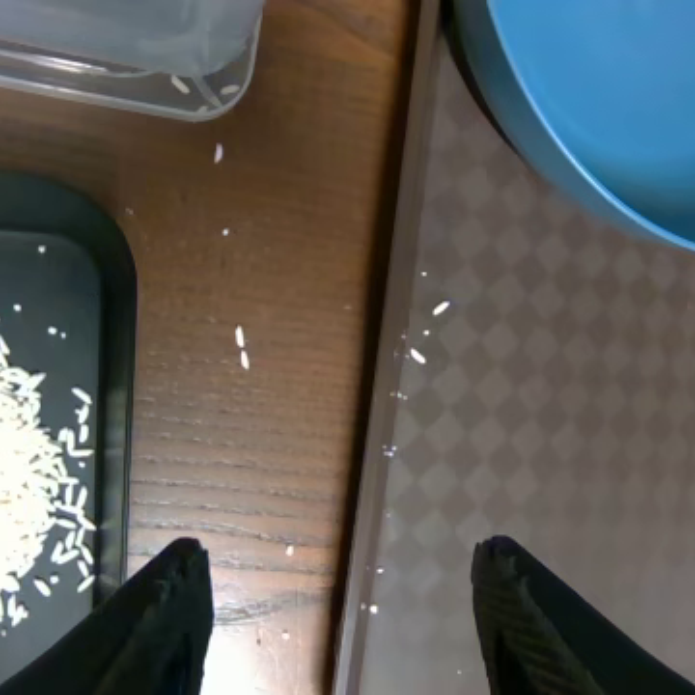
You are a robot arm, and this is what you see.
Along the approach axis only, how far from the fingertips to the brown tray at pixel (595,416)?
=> 13.9 centimeters
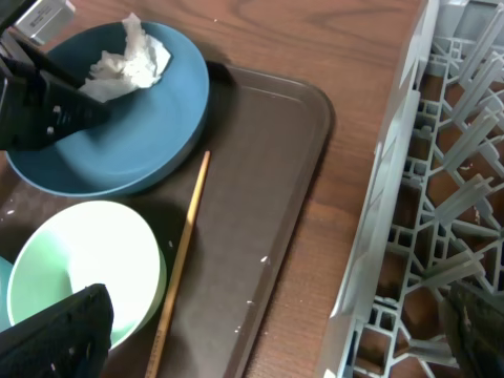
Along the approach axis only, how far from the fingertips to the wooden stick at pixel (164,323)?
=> 13.7 centimeters
